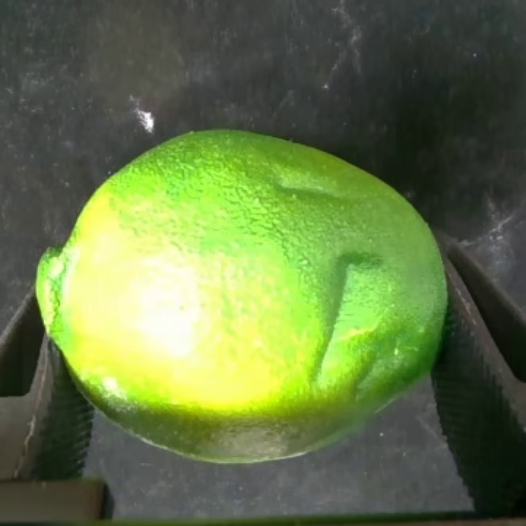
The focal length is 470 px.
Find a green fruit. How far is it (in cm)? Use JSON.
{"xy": [241, 282], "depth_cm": 6.7}
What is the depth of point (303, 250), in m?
0.069
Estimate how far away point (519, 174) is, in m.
0.118
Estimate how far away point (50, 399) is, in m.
0.076
